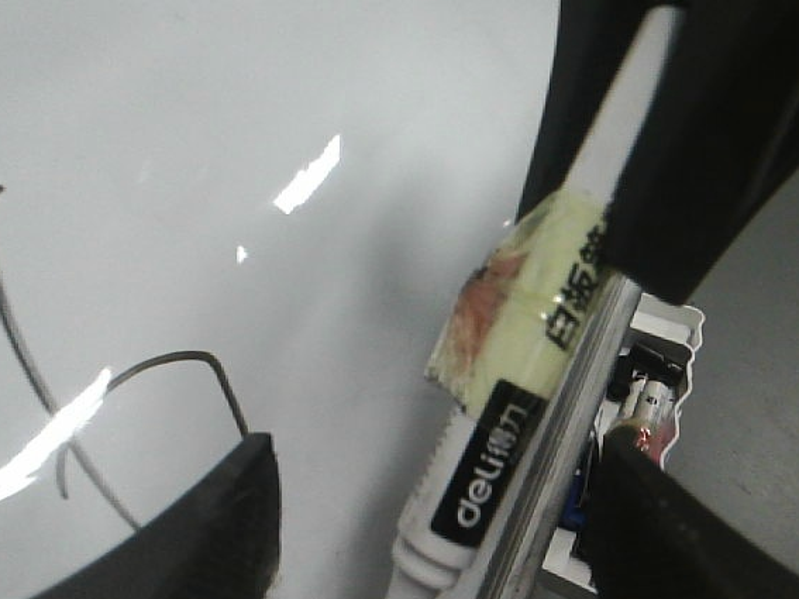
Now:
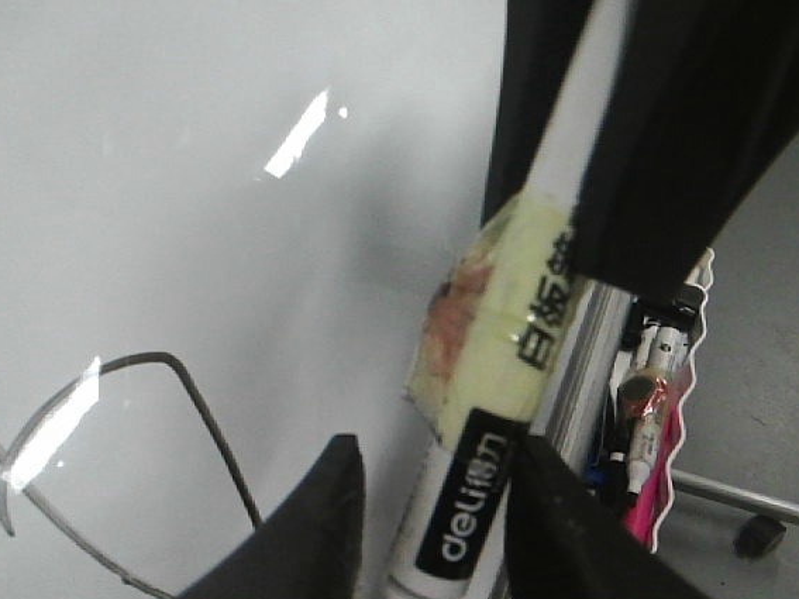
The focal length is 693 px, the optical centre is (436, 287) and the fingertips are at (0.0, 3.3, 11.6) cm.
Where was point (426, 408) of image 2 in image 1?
[451, 381]
